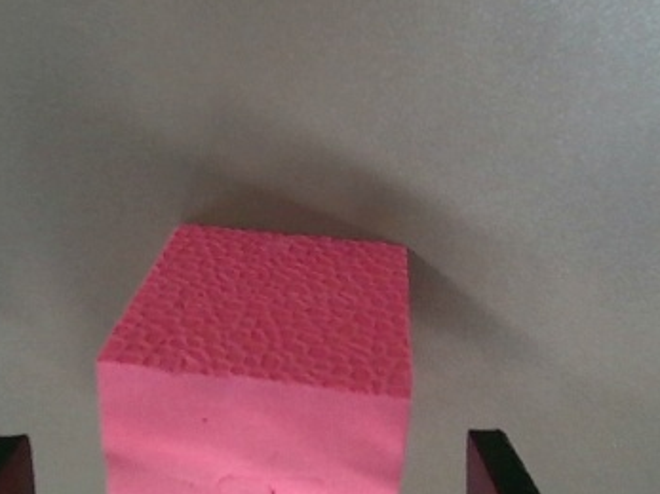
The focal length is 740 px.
Do you see a red foam cube anywhere?
=> yes
9 centimeters: is the surface at (115, 27) farther than that from the camera?
=> yes
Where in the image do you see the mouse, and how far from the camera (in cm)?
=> I can't see the mouse here.
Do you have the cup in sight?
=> no
what is distance of the surface at (345, 187) to the camera
Roughly is fine.
=> The distance from the camera to the surface at (345, 187) comes out to 18 centimeters.
